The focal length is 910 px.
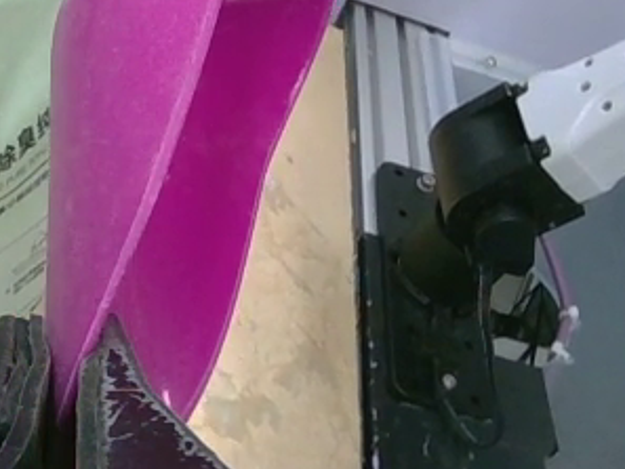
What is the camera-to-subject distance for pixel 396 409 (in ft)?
1.910

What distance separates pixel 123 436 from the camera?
0.090m

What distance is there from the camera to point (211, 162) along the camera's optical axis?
183 mm

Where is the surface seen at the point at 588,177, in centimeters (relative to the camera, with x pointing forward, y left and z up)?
(53.9, -14.7, 3.2)

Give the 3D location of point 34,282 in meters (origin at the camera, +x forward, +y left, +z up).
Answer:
(0.404, 0.128, -0.023)

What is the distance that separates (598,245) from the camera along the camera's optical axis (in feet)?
2.499

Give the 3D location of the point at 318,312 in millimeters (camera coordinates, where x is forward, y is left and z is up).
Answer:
(609, -1, -50)

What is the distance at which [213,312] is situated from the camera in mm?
185

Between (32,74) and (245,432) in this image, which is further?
(245,432)

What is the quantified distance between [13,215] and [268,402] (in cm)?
24.5

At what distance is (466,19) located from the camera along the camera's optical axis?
860 mm

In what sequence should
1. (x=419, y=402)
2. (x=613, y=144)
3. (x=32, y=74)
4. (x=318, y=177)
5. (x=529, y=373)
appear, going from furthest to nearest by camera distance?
(x=318, y=177) → (x=529, y=373) → (x=419, y=402) → (x=613, y=144) → (x=32, y=74)

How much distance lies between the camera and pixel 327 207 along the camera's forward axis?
2.207 feet

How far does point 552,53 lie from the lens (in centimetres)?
89.4

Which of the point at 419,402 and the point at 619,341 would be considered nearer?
the point at 419,402

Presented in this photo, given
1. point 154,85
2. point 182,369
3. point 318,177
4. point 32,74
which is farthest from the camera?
point 318,177

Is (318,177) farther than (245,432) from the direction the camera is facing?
Yes

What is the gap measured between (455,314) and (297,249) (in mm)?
111

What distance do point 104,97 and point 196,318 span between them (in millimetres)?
57

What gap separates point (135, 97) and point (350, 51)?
0.682 metres

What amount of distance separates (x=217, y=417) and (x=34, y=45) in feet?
0.897

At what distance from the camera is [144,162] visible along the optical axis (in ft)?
0.424

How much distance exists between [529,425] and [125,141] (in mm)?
523
